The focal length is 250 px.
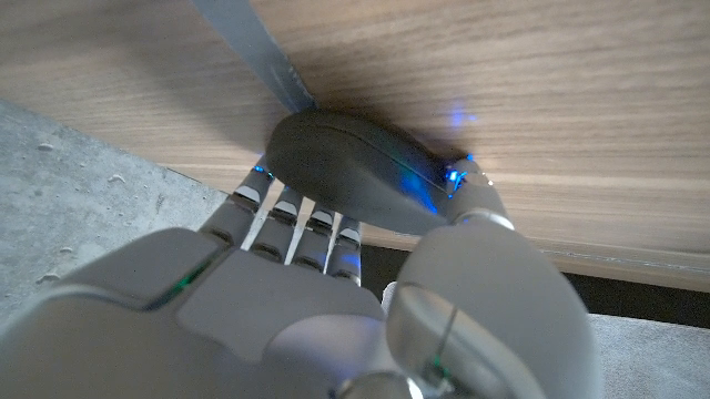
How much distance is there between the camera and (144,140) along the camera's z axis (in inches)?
7.76

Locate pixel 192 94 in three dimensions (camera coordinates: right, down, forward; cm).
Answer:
(-8.0, -5.2, 12.5)

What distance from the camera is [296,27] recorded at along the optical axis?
0.259 ft

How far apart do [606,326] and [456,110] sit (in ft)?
1.981

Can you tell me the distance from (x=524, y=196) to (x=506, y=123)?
0.095 m

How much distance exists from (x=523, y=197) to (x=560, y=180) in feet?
0.117

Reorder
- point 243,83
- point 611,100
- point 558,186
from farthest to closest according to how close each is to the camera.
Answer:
point 558,186, point 243,83, point 611,100

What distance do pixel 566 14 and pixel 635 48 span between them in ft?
0.079

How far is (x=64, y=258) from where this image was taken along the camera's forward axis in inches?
8.05

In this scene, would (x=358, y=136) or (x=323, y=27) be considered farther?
(x=358, y=136)

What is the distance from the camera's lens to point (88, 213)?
21.5 centimetres

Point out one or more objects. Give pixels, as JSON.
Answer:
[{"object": "dark case", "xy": [357, 186]}]

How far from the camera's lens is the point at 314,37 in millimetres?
81

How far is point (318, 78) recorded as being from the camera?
99mm

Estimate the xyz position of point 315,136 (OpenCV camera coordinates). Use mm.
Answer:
(-14, -26, 101)

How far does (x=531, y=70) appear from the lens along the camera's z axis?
0.079 metres

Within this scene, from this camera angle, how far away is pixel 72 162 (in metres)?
0.204

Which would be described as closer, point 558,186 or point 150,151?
point 558,186
